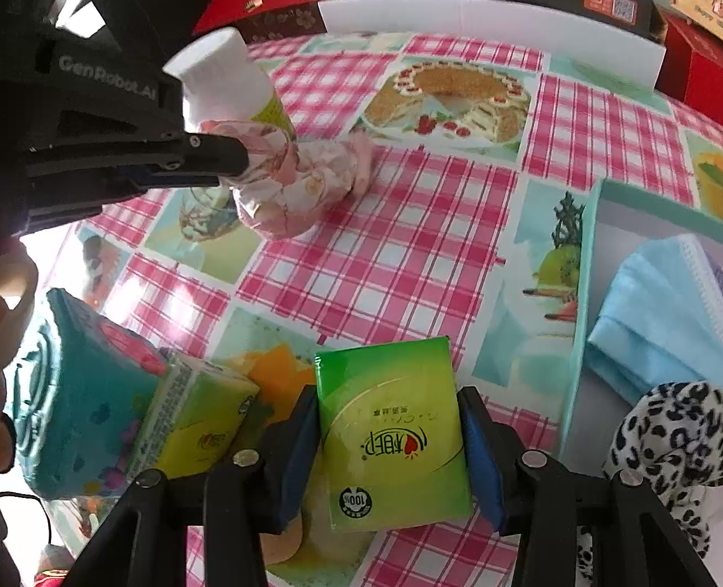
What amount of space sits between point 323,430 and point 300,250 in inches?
4.13

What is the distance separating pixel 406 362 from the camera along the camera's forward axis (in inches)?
4.26

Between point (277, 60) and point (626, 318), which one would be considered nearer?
point (626, 318)

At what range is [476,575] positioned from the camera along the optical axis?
9.6 centimetres

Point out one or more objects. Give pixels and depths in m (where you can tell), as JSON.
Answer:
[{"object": "pink patterned cloth", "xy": [297, 185], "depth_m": 0.165}, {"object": "bottle", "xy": [231, 74], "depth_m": 0.142}, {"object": "leopard-print cloth", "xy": [672, 435]}, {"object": "white board", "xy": [490, 17]}, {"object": "green tissue pack", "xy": [394, 429], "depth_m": 0.102}, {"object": "teal tissue pack", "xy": [76, 394]}]

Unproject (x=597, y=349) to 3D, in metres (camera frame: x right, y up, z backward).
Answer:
(0.087, -0.021, -0.103)

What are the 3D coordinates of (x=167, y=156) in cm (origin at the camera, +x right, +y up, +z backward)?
(-7.5, 5.3, -10.8)

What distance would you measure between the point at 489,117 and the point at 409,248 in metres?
0.12

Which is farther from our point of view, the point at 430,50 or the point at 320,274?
the point at 430,50

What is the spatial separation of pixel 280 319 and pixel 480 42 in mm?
294

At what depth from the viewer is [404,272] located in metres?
0.16

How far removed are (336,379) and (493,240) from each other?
10.3 centimetres

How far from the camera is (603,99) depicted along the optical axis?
18.0cm

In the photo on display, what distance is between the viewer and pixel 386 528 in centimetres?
9.1

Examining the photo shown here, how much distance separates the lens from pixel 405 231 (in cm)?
17.2

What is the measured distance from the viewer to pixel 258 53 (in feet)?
1.07

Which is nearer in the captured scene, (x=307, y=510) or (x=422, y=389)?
(x=422, y=389)

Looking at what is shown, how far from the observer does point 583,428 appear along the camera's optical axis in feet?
0.35
